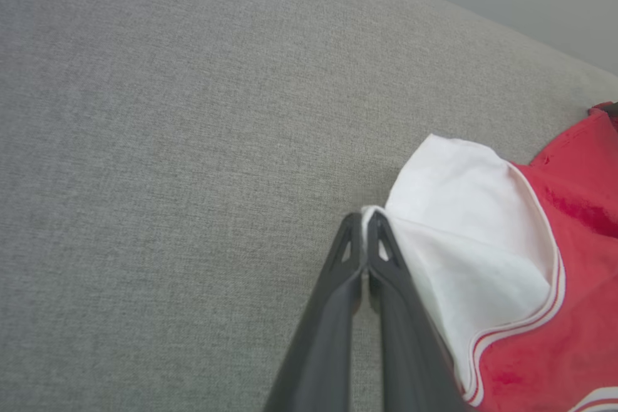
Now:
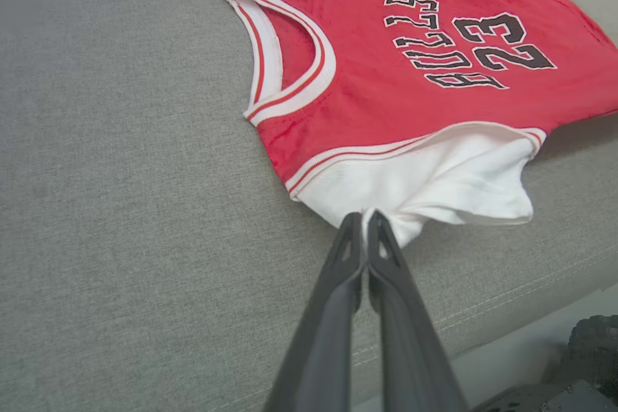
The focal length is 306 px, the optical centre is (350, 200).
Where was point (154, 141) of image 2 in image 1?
[200, 199]
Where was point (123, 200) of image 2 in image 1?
[133, 269]
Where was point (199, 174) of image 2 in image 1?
[237, 265]
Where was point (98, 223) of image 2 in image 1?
[91, 292]
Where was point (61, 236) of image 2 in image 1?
[39, 293]
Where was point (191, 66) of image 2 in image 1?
[277, 115]
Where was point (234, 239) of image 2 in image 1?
[248, 372]
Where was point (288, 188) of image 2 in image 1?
hidden
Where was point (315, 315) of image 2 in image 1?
on the gripper
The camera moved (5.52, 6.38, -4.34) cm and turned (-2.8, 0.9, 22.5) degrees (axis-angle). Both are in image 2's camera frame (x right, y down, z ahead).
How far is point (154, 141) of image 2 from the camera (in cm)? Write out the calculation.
Same point in image 1: (200, 199)
Lens distortion: small
Corrected for the turn = (200, 199) rotated by (2.8, -0.9, -22.5) degrees = (203, 243)
Parallax in y = 243 - 141 = 102 px
Pixels from centre = 243 - 200 = 43 px
Depth = (focal length × move down - pixels from centre × move ahead) / parallax = (306 × 6.38 - 43 × (-4.34)) / 102 = (1952.28 - (-186.62)) / 102 = 2138.9 / 102 = 21.0 cm
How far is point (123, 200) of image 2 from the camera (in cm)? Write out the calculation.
Same point in image 1: (133, 269)
Lens distortion: small
Corrected for the turn = (133, 269) rotated by (2.8, -0.9, -22.5) degrees = (169, 332)
Parallax in y = 332 - 200 = 132 px
Pixels from centre = 332 - 200 = 132 px
Depth = (focal length × move down - pixels from centre × move ahead) / parallax = (306 × 6.38 - 132 × (-4.34)) / 132 = (1952.28 - (-572.88)) / 132 = 2525.16 / 132 = 19.1 cm
